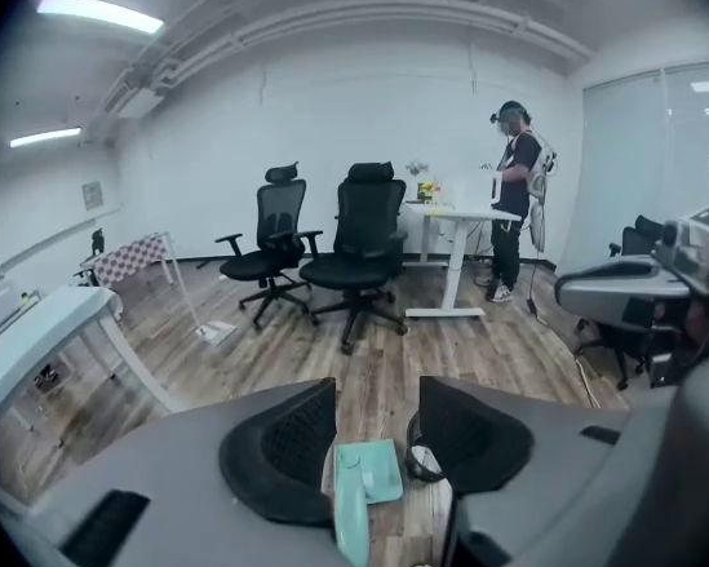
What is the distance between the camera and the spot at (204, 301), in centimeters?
approx. 179.6 cm
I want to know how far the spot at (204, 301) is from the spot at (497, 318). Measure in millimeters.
approx. 2705 mm
